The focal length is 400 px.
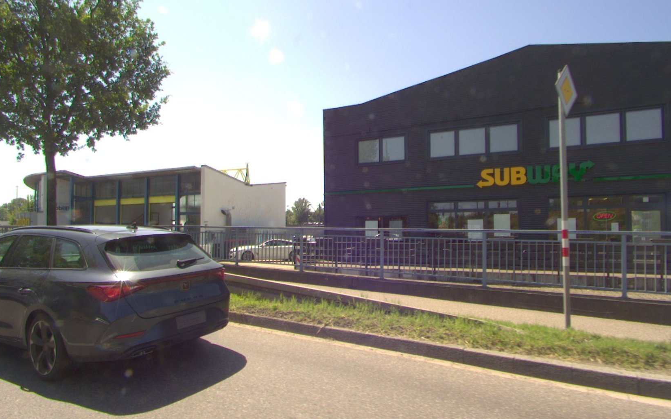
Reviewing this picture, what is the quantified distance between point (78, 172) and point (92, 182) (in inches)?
50.4

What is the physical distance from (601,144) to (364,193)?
912cm

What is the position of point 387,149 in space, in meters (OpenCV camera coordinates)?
(2.32, -2.59, 17.99)

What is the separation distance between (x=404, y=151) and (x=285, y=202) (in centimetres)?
2142

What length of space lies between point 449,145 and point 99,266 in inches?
596

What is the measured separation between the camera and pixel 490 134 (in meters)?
16.1

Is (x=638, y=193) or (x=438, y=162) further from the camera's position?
(x=438, y=162)

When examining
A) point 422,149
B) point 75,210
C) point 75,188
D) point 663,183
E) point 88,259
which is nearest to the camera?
point 88,259

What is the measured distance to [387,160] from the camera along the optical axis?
17.9 meters

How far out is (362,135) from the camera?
18.4 m

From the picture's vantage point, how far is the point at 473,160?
1623 cm

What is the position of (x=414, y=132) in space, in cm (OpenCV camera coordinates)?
(343, -318, 1733)

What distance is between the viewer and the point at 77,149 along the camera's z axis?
10.7 m

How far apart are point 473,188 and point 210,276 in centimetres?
1389

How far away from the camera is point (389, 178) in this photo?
17.7 meters

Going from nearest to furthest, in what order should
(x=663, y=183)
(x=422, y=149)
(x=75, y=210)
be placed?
(x=663, y=183)
(x=422, y=149)
(x=75, y=210)

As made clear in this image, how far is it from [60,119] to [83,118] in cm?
64

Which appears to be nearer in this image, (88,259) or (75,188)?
(88,259)

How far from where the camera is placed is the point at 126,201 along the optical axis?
102 feet

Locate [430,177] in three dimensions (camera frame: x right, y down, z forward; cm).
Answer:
(401, -129, 1691)

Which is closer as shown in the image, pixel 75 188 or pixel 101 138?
pixel 101 138

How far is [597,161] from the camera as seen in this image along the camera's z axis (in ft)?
47.4

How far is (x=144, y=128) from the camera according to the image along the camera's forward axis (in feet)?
37.9
